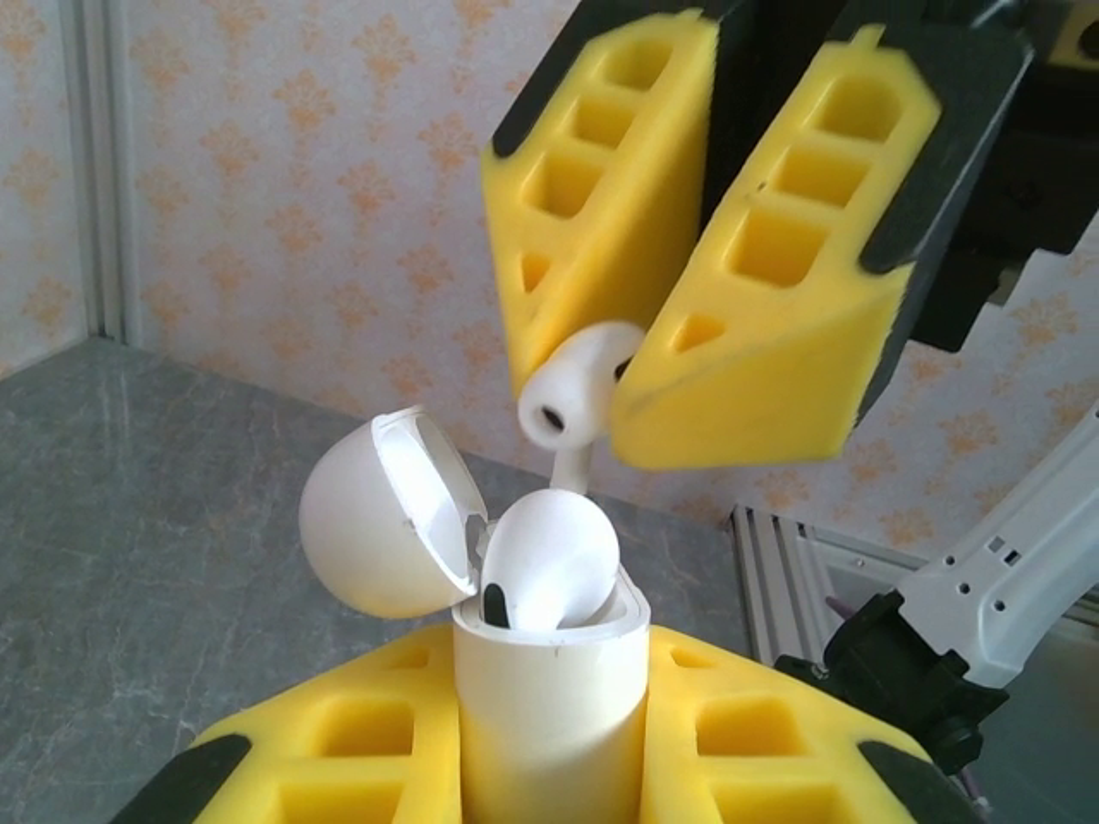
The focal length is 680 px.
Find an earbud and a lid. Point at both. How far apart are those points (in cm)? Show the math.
Earbud: pixel (552, 553), depth ≈ 7.2 cm
Lid: pixel (390, 514), depth ≈ 6.6 cm
Gap in the image plane ≈ 1.7 cm
Depth gap = 7.2 - 6.6 = 0.6 cm
Straight-line distance = sqrt(gap in the image plane^2 + depth gap^2) = sqrt(1.7^2 + 0.6^2) = 1.8 cm
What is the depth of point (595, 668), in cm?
6.4
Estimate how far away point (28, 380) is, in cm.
61.9
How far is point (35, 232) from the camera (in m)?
0.633
